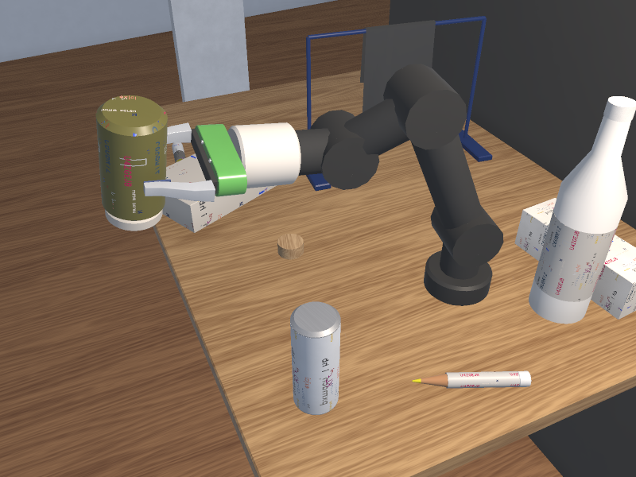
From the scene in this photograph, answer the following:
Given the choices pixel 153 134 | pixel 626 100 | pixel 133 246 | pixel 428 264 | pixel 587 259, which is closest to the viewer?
pixel 153 134

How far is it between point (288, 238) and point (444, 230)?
0.250 meters

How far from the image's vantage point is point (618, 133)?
2.160 ft

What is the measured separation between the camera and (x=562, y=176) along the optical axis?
109.1 centimetres

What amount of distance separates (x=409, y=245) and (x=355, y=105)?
1.723 ft

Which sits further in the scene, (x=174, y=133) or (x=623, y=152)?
(x=623, y=152)

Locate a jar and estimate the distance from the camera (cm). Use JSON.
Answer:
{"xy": [131, 160], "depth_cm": 59.3}

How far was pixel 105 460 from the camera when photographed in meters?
1.351

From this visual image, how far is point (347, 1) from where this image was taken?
4.272m

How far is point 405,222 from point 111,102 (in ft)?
1.770

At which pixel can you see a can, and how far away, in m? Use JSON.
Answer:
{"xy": [316, 357], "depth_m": 0.622}

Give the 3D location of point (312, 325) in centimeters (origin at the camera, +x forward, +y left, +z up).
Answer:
(61.3, 0.5, -8.9)

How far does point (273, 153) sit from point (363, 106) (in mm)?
462

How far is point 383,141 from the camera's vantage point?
68.8cm

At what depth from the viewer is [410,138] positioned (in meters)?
0.654

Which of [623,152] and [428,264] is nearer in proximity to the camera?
[428,264]

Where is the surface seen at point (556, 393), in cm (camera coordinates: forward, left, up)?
(70.9, -28.3, -18.4)

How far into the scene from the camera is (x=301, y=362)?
63.4 cm

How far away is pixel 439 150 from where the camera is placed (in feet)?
2.251
